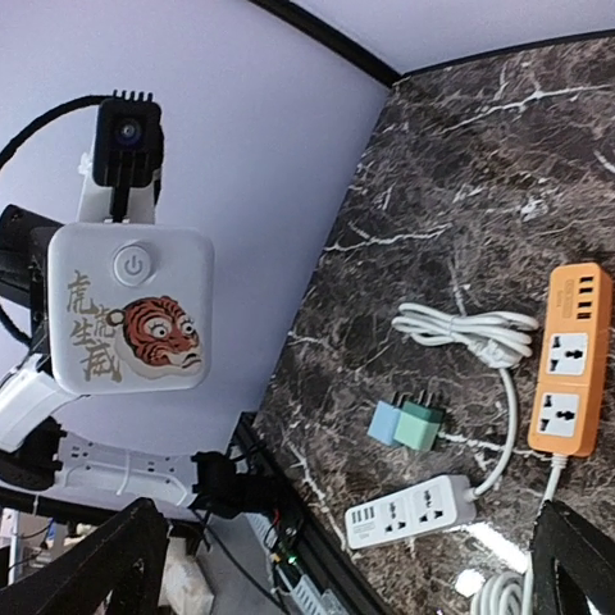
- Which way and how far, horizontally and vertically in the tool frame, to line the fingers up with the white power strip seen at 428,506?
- 2.9 inches to the right and 9.9 inches down
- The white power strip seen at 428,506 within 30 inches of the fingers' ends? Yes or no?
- yes
